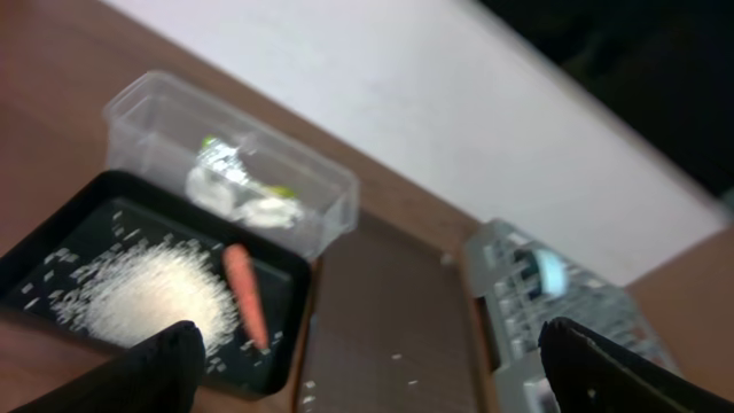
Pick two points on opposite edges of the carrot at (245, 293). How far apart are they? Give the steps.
Real span ≈ 13.1 cm
Edges: (231, 245), (263, 349)
Span in pixels = √((263 - 231)² + (349 - 245)²) = 109 px
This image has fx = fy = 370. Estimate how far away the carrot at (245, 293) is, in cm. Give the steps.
Distance from the camera = focal length · real span / span in pixels = 370 · 13.1 / 109 = 44.5 cm
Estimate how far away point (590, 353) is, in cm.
7.4
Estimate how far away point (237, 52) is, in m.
0.741
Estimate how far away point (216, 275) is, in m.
0.449
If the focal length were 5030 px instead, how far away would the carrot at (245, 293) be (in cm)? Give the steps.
Distance from the camera = focal length · real span / span in pixels = 5030 · 13.1 / 109 = 604.5 cm
